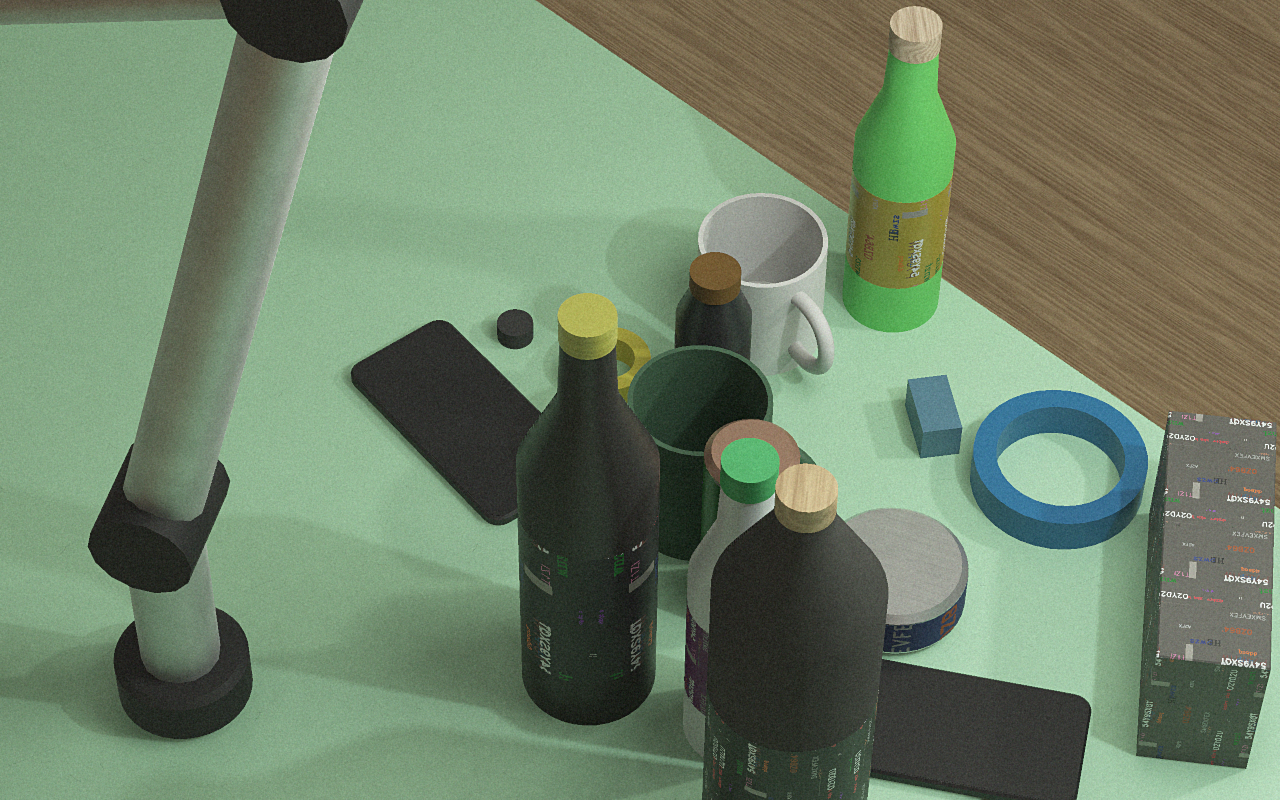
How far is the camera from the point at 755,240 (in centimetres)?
212.3

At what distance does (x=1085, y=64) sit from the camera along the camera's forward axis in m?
3.261

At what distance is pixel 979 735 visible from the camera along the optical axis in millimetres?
1922

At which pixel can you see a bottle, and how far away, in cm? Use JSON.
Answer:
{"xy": [901, 185], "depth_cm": 203.1}

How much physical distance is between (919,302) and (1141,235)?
3.426ft

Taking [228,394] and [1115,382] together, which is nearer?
[228,394]

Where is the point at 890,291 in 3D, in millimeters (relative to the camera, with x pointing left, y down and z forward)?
(-152, -66, 2101)

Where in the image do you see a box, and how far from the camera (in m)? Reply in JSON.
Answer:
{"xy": [1208, 590], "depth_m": 1.882}

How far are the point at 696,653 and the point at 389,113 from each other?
21.44 inches

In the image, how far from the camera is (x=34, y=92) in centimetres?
226.0

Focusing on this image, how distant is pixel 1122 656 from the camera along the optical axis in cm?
196.9

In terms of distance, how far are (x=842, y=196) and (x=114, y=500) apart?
1.436 m

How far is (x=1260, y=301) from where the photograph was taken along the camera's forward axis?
3.065 meters

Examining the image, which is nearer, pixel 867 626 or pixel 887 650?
pixel 867 626

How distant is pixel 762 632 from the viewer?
1.677m

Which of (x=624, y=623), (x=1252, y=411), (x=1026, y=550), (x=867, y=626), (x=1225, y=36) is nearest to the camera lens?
(x=867, y=626)

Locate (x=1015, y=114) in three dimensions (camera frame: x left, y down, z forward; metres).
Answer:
(-0.350, -0.266, 3.216)

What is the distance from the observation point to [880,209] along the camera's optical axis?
205.1cm

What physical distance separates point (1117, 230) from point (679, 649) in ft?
4.122
